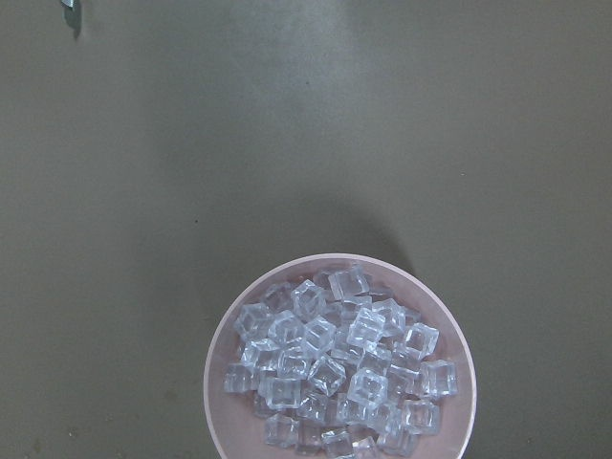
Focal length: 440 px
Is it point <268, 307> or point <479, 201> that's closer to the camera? Point <268, 307>.
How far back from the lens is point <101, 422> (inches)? About 17.1 in.
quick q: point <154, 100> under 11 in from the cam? Nope.
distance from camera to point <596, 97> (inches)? About 16.2 in.
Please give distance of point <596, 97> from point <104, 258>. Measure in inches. About 19.6 in.
